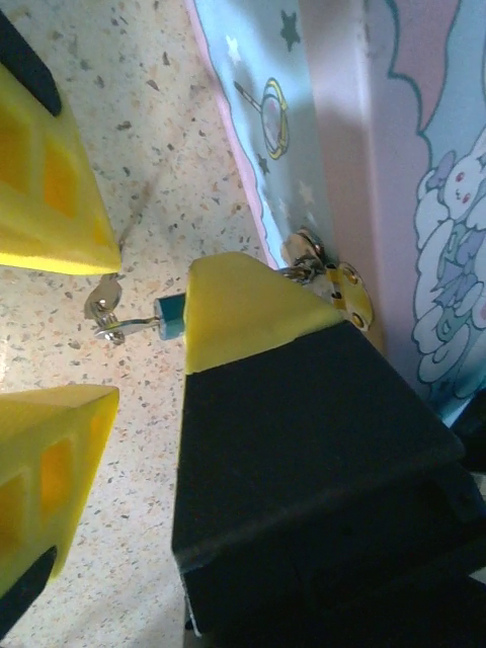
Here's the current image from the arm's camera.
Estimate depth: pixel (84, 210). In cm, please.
7.2 cm
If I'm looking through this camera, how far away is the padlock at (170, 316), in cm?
10.0 cm
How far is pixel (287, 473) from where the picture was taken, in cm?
7.2 cm
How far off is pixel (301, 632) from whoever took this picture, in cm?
6.3 cm
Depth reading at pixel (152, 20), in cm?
10.6 cm
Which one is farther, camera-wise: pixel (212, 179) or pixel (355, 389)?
pixel (212, 179)
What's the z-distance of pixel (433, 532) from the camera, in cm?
6.9 cm
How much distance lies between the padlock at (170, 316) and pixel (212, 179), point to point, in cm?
6.1 cm
